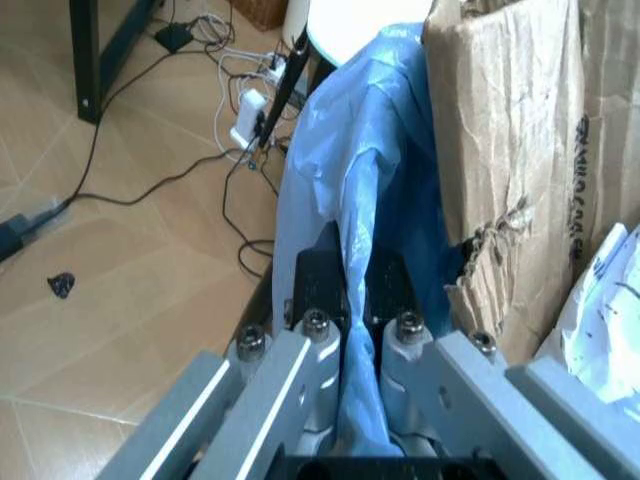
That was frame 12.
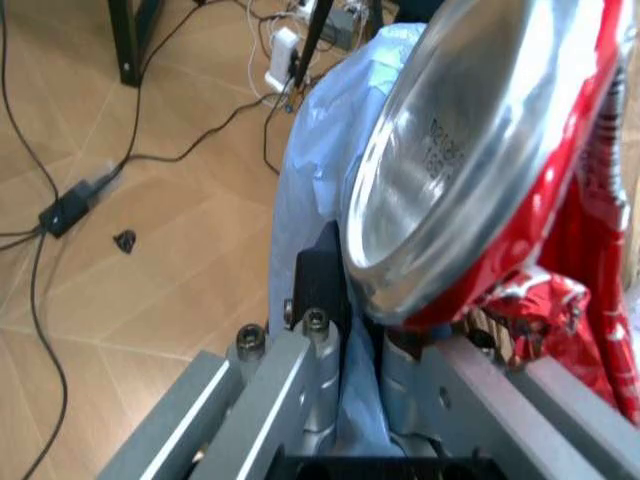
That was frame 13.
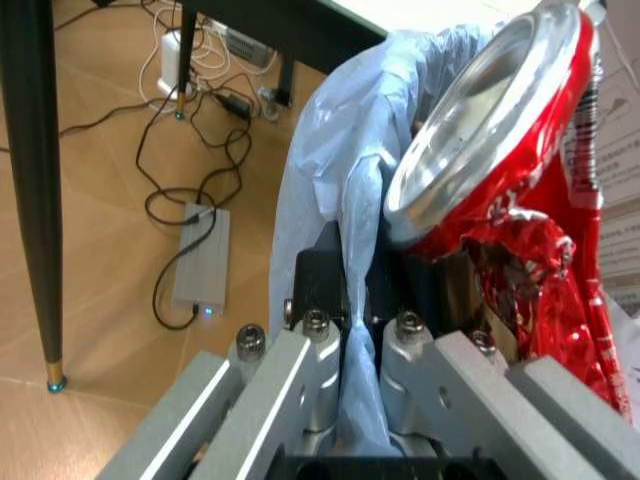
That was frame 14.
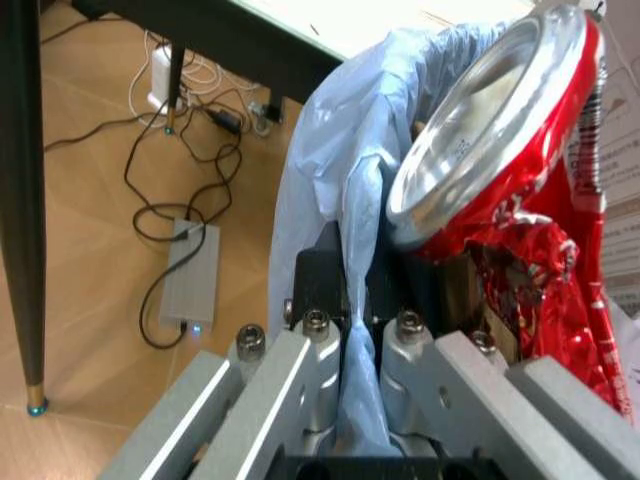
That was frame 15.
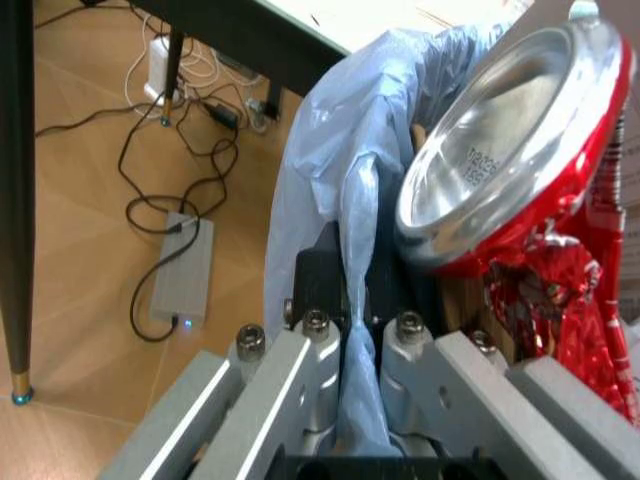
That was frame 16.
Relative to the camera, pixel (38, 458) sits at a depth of 0.624 meters.
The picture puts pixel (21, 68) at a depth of 0.330 meters.
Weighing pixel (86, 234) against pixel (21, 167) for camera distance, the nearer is pixel (21, 167).
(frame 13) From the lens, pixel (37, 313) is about 0.725 meters away.
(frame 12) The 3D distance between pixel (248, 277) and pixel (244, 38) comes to 1.097 meters.
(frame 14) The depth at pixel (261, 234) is 1.060 meters.
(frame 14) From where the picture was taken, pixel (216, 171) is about 1.118 meters away.
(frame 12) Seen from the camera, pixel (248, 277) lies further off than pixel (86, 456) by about 0.361 meters.
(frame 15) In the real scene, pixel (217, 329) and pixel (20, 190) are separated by 0.554 meters, point to point.
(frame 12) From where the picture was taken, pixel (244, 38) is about 1.663 meters away.
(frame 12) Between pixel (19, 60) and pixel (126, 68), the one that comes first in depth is pixel (19, 60).
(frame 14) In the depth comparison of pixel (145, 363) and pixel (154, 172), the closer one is pixel (145, 363).
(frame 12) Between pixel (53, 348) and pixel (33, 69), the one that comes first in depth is pixel (53, 348).
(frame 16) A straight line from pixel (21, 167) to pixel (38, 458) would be 0.486 meters long.
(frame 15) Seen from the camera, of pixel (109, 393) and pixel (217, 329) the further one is pixel (217, 329).
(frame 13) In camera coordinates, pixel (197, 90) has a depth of 1.137 meters.
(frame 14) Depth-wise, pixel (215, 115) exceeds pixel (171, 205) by 0.254 meters.
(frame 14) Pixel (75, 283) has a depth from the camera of 0.795 meters.
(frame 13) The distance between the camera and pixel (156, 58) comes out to 1.143 meters.
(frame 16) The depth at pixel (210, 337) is 0.865 meters.
